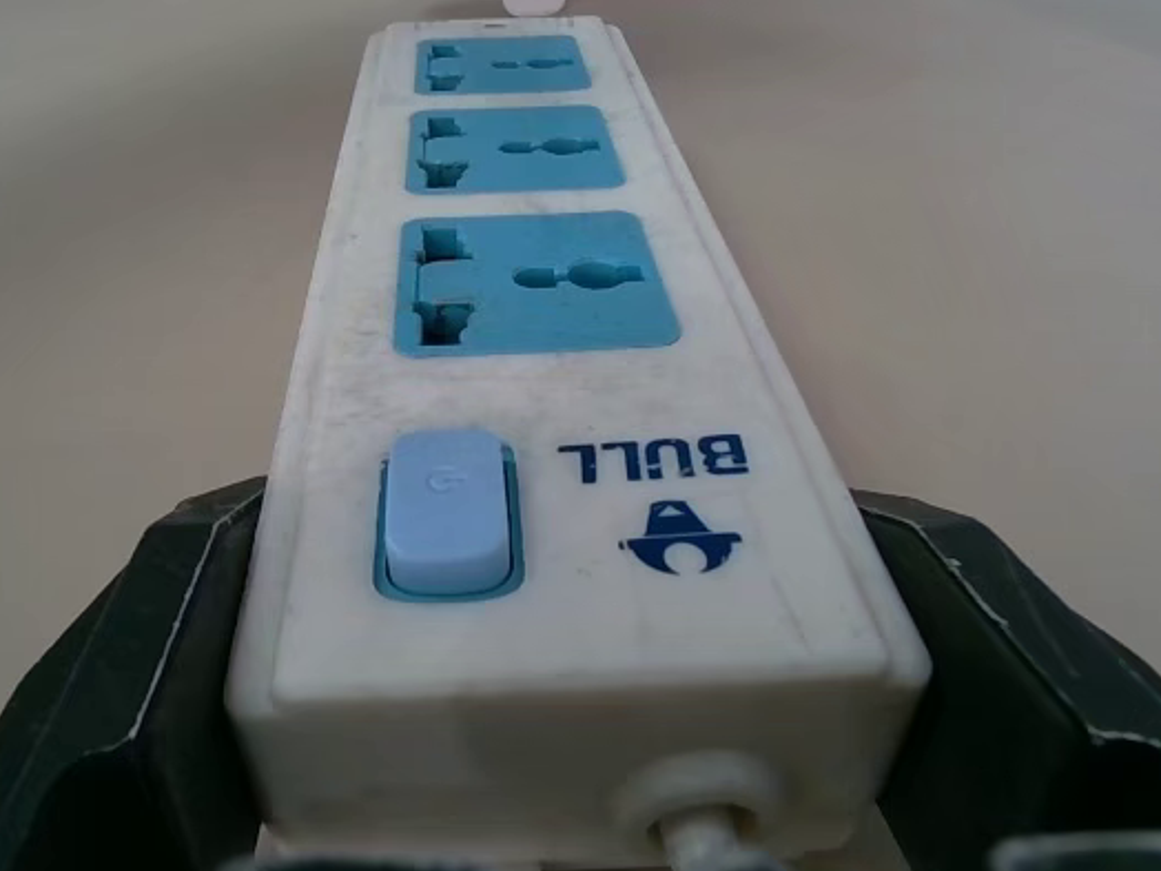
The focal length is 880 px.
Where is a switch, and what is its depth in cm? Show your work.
Position in the image: (448, 504)
Edge pixels: (384, 513), (508, 513)
Size in the image = 508 - 384 = 124 px
True size ≈ 1.1 cm
Distance from the camera = focal length × true size / size in the image = 880 × 1.1 / 124 = 7.8 cm
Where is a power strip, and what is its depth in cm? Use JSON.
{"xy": [570, 601], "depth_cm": 7.1}
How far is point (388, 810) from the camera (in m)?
0.071
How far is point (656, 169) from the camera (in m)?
0.137
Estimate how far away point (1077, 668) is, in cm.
6.0
